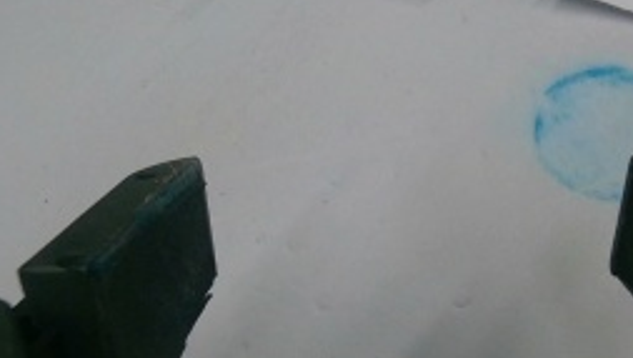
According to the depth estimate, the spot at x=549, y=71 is 7 in from the camera.
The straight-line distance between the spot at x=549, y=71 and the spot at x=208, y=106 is 5 in.
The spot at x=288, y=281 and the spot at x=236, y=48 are 4 in apart.
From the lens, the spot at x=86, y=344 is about 3 in away.
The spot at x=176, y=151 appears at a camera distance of 8 in.
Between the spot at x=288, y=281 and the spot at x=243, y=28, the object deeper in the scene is the spot at x=243, y=28.
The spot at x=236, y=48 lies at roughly 9 in from the camera.
